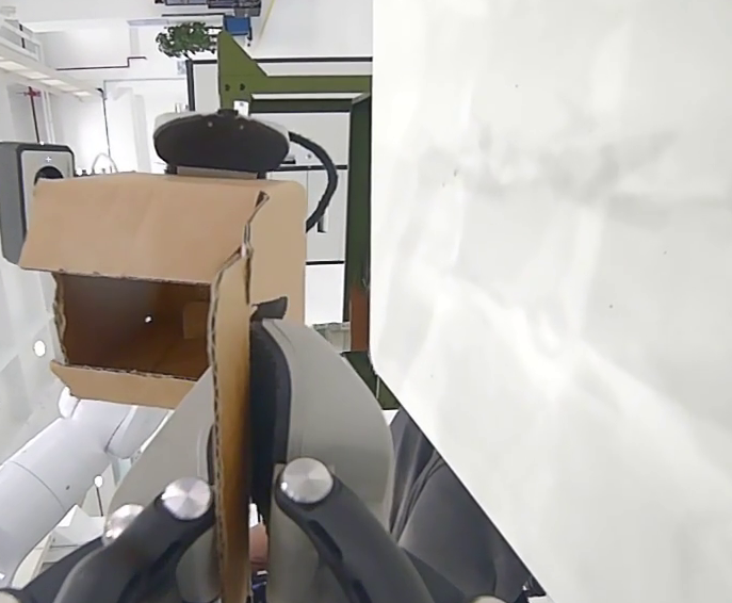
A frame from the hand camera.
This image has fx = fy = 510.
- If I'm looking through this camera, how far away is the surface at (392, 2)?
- About 20.7 in.
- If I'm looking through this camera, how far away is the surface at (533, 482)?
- About 13.8 in.
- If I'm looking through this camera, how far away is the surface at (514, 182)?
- About 13.9 in.
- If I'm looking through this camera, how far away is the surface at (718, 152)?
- About 8.5 in.
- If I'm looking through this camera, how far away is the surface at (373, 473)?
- About 3.8 in.
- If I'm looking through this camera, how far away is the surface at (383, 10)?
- About 21.6 in.
